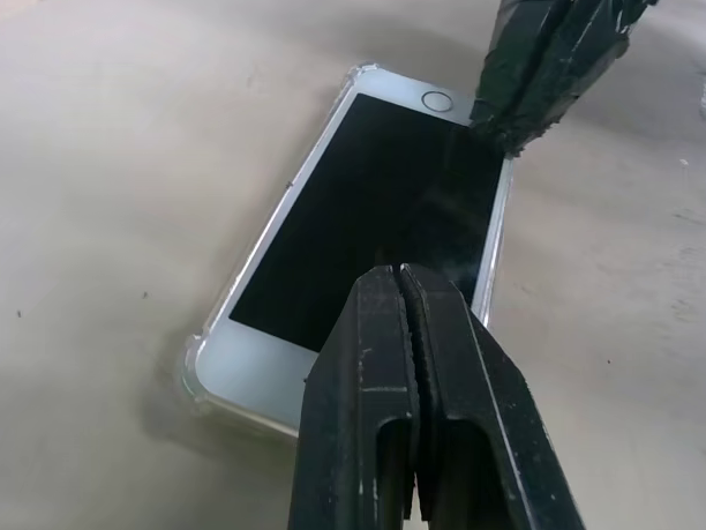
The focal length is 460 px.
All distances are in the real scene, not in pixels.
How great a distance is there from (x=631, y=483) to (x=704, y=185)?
116 mm

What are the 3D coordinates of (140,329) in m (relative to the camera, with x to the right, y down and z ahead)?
(-0.047, 0.014, 0.101)

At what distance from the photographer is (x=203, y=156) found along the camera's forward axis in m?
0.131

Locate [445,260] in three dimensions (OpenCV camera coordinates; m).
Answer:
(0.023, -0.001, 0.114)

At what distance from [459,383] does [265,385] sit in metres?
0.044

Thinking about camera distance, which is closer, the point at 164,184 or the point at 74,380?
the point at 74,380

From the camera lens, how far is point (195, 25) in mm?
168

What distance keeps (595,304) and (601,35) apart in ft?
0.225

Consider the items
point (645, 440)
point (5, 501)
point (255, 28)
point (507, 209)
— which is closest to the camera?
point (5, 501)

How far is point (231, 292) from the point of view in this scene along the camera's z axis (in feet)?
0.337

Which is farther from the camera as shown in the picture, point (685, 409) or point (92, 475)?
point (685, 409)

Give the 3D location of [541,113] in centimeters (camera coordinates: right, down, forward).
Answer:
(5.2, -4.2, 12.5)

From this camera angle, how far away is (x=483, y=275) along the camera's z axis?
0.378 feet

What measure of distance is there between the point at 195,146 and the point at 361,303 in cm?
8.2

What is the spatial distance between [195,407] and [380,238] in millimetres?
58

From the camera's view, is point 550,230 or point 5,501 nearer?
point 5,501

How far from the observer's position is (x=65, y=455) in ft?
0.280

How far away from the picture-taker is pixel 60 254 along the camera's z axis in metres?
0.108

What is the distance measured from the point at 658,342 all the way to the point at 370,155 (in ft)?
0.302

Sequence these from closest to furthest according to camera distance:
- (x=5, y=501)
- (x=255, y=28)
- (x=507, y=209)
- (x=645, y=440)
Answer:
(x=5, y=501) → (x=645, y=440) → (x=507, y=209) → (x=255, y=28)

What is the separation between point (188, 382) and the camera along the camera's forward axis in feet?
0.296

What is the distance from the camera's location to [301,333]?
0.097m

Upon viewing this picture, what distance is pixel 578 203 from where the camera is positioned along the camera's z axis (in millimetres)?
139
